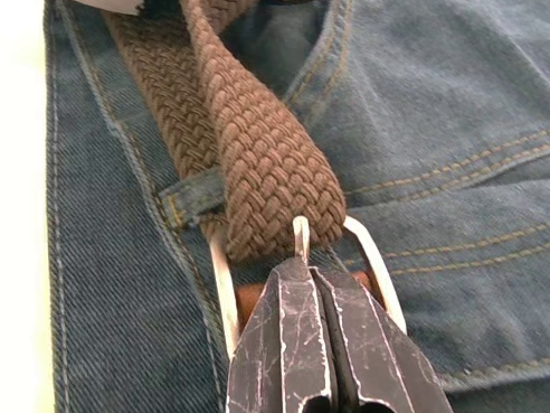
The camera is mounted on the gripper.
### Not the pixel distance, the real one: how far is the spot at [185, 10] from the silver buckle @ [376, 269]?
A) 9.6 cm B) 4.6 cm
A

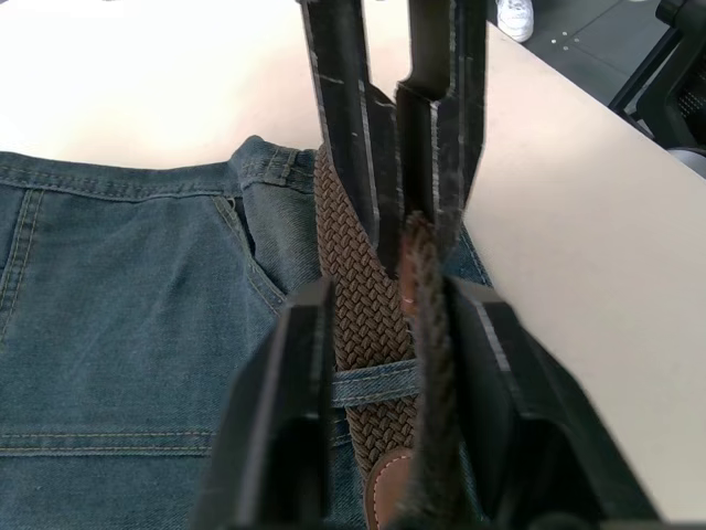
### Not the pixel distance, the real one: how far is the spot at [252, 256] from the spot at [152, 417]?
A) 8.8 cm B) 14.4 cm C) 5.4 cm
A

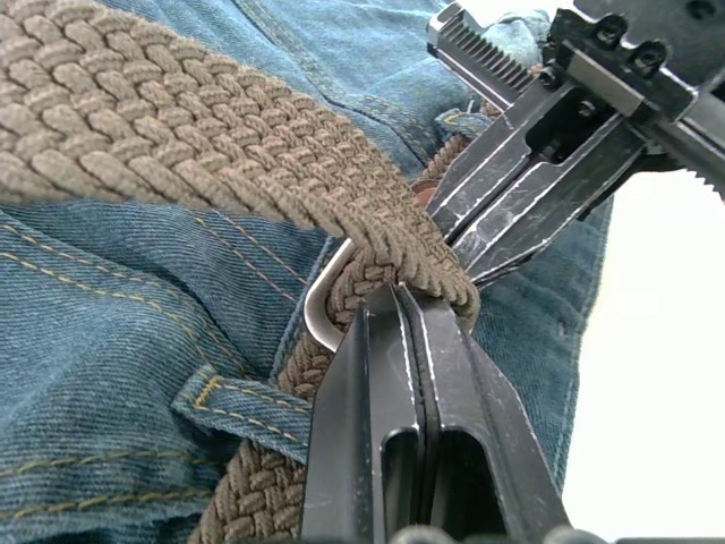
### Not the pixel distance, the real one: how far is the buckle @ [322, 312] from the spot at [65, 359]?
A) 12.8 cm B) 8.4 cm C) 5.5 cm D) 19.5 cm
C

